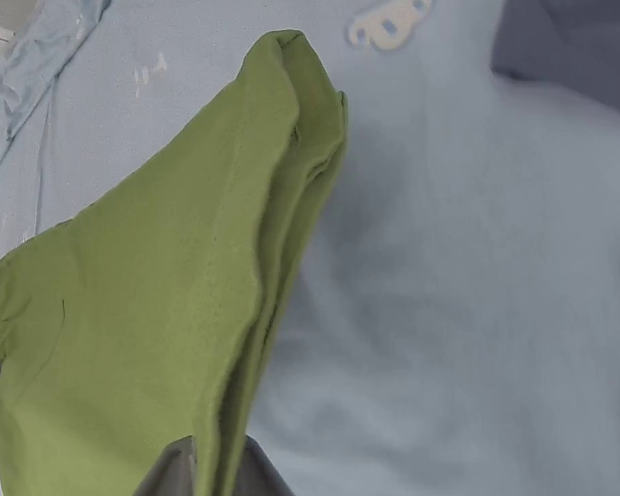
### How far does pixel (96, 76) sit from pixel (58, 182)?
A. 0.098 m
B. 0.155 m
B. 0.155 m

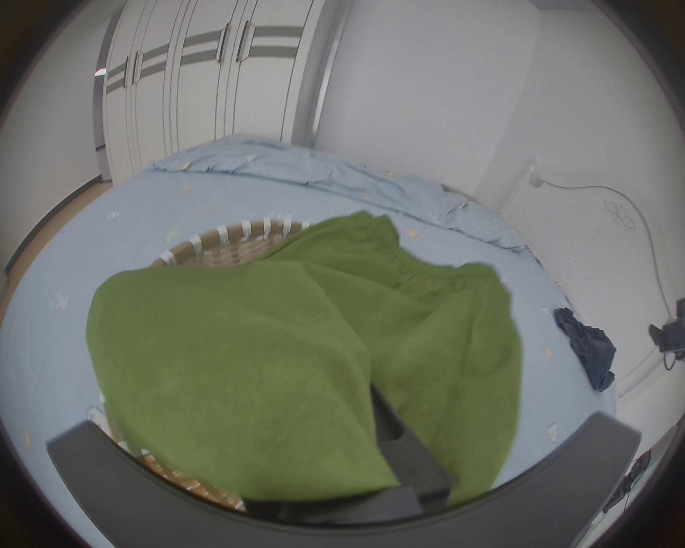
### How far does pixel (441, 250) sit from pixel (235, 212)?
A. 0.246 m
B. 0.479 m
B. 0.479 m

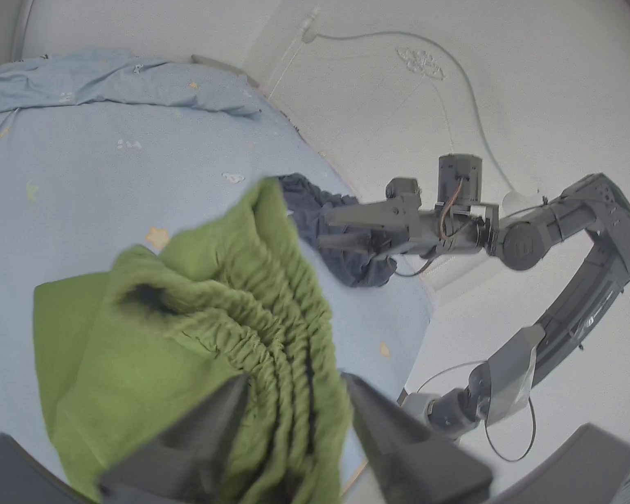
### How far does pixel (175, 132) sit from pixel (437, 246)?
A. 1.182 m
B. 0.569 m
B. 0.569 m

